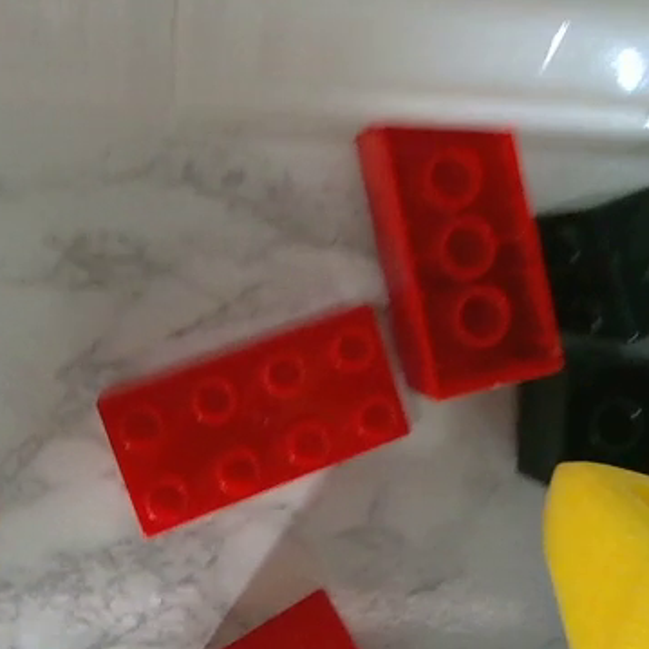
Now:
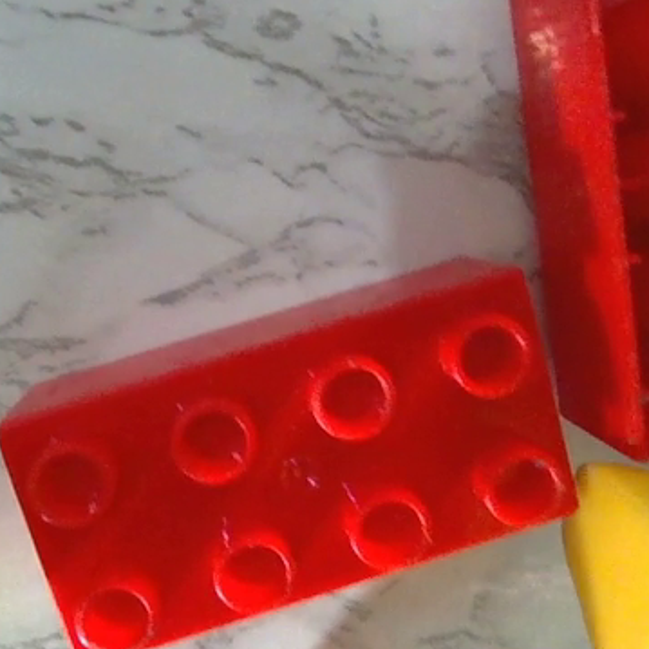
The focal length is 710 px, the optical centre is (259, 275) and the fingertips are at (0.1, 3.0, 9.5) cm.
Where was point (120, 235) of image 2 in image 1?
[150, 299]
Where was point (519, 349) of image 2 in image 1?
[368, 346]
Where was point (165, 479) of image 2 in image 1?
[189, 424]
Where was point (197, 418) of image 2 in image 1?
[205, 390]
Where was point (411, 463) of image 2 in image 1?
[318, 408]
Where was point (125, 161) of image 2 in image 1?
[151, 257]
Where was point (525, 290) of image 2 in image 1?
[372, 315]
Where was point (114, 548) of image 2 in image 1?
[163, 462]
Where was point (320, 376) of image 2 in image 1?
[268, 365]
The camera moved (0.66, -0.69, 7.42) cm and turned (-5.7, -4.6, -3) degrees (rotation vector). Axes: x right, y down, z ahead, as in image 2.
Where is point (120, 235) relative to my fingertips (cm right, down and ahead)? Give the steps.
Same point in image 1: (150, 299)
Lens distortion: small
With the camera's turn undone = (150, 299) rotated by (5.7, 4.6, 3) degrees = (208, 224)
Shift in x = 208 - 120 = 88 px
Pixels from centre = 208 - 259 = -51 px
Depth = (focal length · move right - pixels from centre · move ahead) / shift = (710 · 0.66 - (-51) · 7.42) / 88 = (468.6 - (-378.42)) / 88 = 847.02 / 88 = 9.6 cm
Right of the camera = (x - centre x) · depth / focal length = (120 - 259) · 9.6 / 710 = -1.9 cm
Down from the camera = (y - centre y) · depth / focal length = (235 - 275) · 9.6 / 710 = -0.5 cm
From the fingertips = (right, down, depth) - fingertips = (-1.9, -0.5, 9.6) - (0.1, 3.0, 9.5) = (-2.0, -3.5, 0.1) cm
Between the fingers? no
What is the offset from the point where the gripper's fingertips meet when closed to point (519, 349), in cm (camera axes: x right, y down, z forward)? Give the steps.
Same point in image 1: (368, 346)
Lens distortion: small
With the camera's turn undone = (368, 346) rotated by (5.7, 4.6, 3) degrees = (424, 283)
Shift in x = 424 - 519 = -95 px
Pixels from centre = 424 - 259 = 165 px
Depth = (focal length · move right - pixels from centre · move ahead) / shift = (710 · 0.66 - 165 · 7.42) / (-95) = (468.6 - 1224.3) / (-95) = -755.7 / (-95) = 8.0 cm
Right of the camera = (x - centre x) · depth / focal length = (519 - 259) · 8.0 / 710 = 2.9 cm
Down from the camera = (y - centre y) · depth / focal length = (349 - 275) · 8.0 / 710 = 0.8 cm
From the fingertips = (right, down, depth) - fingertips = (2.9, 0.8, 8.0) - (0.1, 3.0, 9.5) = (2.8, -2.2, -1.5) cm
Between the fingers? no
